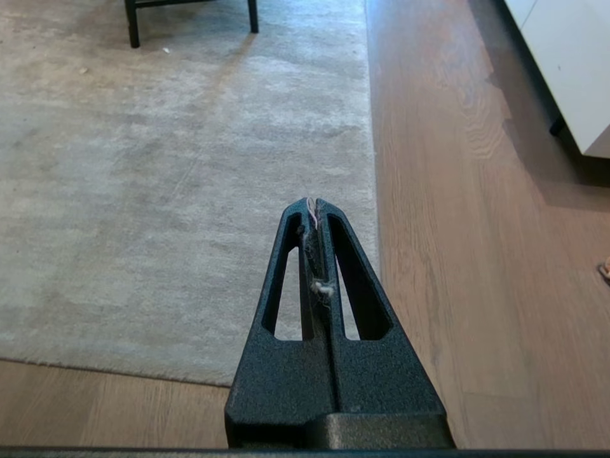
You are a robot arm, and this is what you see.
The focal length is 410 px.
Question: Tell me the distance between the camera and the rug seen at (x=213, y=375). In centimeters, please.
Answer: 71.6

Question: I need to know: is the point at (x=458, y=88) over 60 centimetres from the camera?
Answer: yes

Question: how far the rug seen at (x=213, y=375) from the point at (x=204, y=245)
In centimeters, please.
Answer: 28.0

